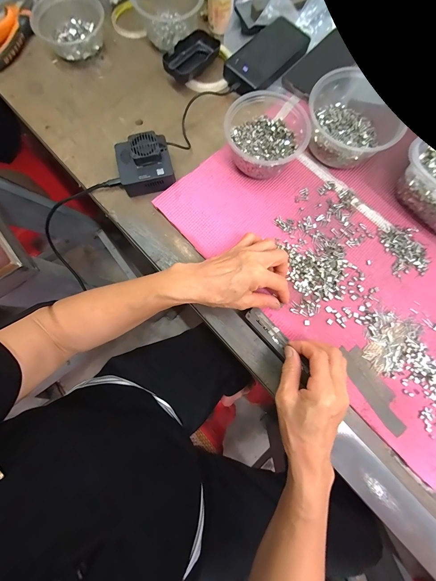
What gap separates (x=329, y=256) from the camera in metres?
0.359

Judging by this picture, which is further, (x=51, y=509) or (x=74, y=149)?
(x=74, y=149)

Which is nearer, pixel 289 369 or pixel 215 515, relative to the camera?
pixel 289 369

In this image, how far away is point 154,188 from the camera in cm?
37.5

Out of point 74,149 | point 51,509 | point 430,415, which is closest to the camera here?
point 51,509

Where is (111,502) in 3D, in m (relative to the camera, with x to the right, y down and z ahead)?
(-0.103, 0.205, 0.242)

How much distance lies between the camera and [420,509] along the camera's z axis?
30.3cm

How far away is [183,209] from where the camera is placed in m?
0.372

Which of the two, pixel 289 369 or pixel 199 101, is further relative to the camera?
pixel 199 101

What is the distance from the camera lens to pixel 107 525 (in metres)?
0.218

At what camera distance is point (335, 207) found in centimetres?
37.6

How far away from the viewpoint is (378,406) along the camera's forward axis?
32.4 centimetres

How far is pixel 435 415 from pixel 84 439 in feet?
1.399

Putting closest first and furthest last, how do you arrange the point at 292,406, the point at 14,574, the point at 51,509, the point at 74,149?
the point at 14,574, the point at 51,509, the point at 292,406, the point at 74,149

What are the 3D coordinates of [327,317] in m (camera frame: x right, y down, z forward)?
(0.150, 0.037, 0.343)

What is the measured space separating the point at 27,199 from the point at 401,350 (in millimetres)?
838

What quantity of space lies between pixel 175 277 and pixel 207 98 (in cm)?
34.2

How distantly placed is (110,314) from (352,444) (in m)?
0.343

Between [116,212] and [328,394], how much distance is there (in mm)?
372

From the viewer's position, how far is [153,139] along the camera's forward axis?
0.356 metres

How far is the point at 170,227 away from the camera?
1.233ft

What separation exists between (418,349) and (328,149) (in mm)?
303

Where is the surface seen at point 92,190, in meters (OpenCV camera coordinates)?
(-0.192, -0.154, 0.382)
